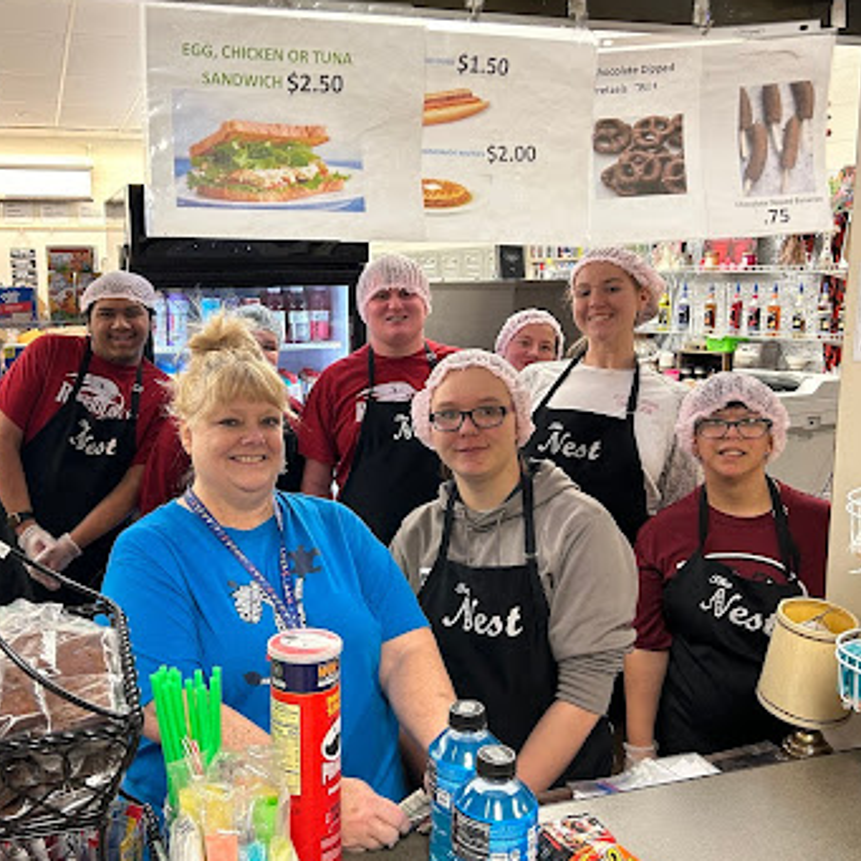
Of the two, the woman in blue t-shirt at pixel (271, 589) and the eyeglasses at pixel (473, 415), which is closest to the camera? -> the woman in blue t-shirt
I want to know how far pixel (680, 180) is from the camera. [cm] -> 191.6 centimeters
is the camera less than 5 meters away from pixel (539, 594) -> yep
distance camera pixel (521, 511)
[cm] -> 234.0 centimeters
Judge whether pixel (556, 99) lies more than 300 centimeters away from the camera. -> nope
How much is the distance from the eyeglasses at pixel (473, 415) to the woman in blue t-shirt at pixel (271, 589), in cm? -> 58.6 centimeters
